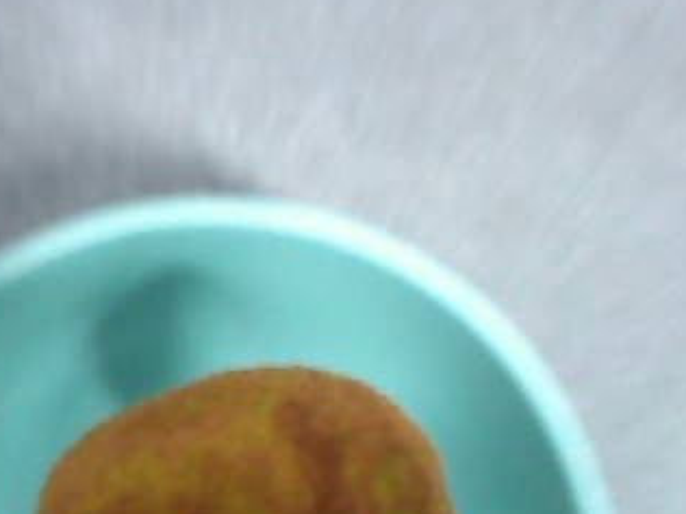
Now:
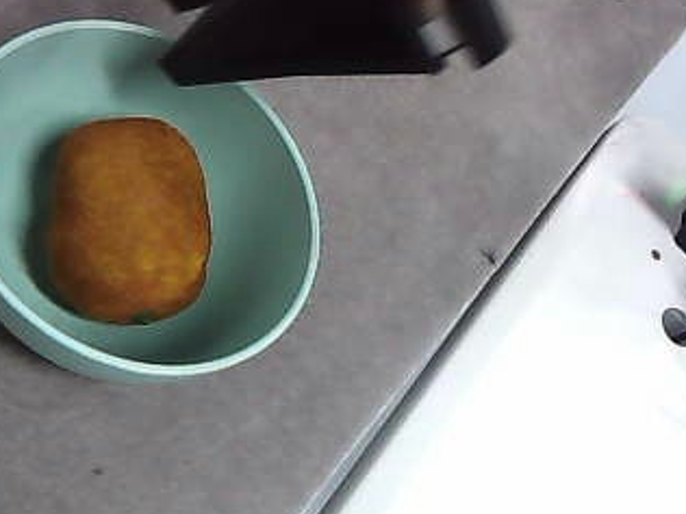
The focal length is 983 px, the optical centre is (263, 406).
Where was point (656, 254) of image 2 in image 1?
out of view
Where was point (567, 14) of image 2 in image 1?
out of view
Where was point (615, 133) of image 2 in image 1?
out of view
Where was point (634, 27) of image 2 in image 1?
out of view
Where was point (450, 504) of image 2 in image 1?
out of view
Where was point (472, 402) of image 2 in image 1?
out of view
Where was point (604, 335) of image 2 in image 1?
out of view
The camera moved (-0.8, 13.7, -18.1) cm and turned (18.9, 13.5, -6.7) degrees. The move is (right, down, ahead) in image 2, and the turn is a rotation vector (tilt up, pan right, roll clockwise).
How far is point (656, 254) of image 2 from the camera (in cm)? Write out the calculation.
Match in image 1: out of view, so can't triangulate
Depth ≈ 48.4 cm
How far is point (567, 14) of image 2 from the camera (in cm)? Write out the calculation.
Match in image 1: out of view, so can't triangulate
Depth ≈ 51.1 cm
